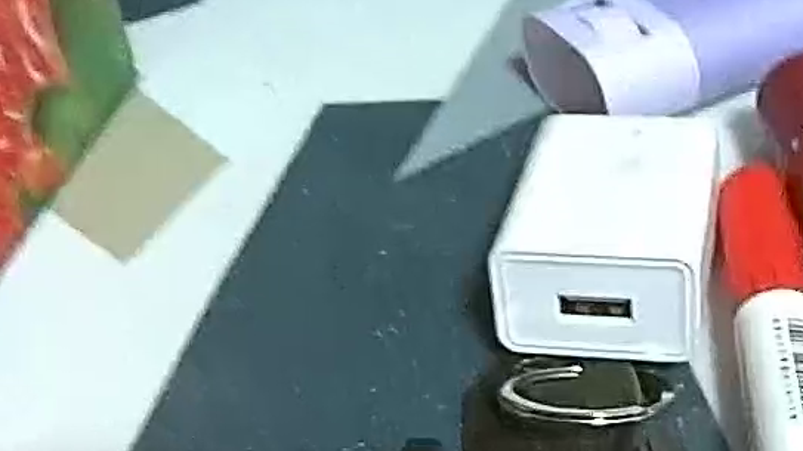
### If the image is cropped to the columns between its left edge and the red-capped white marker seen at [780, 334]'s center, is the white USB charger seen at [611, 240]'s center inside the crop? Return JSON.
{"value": "yes"}

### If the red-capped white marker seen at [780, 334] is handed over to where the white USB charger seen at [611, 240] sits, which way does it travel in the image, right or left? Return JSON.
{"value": "left"}

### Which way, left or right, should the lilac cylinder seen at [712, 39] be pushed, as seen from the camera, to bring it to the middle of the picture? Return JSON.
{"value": "left"}

